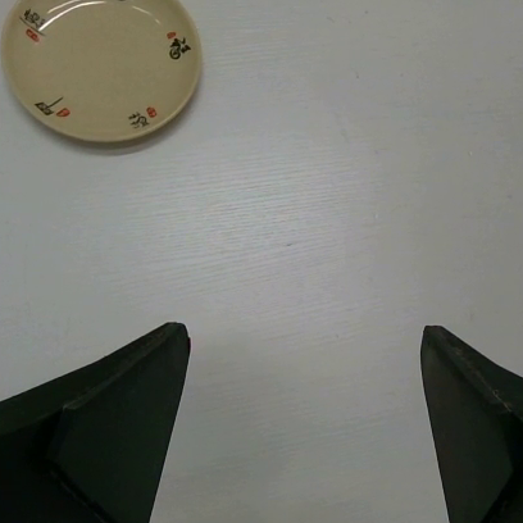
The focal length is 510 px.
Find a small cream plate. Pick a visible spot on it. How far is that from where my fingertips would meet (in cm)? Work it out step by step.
Where the fingertips would meet: at (301, 335), depth ≈ 14.9 cm
Small cream plate: at (100, 44), depth ≈ 41.0 cm
Forward = object depth - fingertip depth = 41.0 - 14.9 = 26.1 cm
Right of the fingertips ≈ -17.5 cm
Down from the fingertips ≈ -21.0 cm
Distance = √(forward² + right² + down²) = √(26.1² + (-17.5)² + (-21.0)²) = 37.8 cm
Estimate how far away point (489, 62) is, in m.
0.486
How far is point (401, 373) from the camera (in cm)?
42.3
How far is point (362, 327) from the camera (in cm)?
42.2
